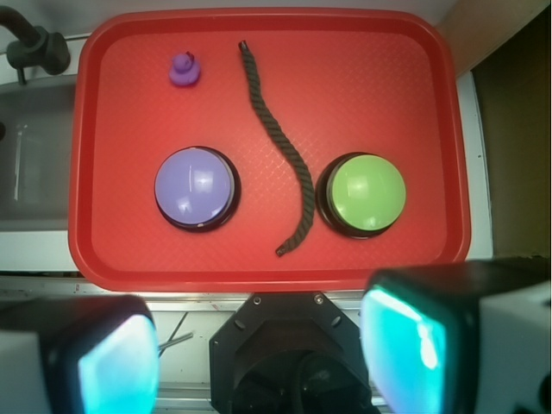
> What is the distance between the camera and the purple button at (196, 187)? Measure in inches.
11.1 inches.
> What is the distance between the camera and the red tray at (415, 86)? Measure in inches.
12.5 inches.
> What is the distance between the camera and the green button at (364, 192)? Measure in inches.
11.0 inches.
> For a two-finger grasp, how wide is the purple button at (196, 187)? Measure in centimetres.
8.1 centimetres.
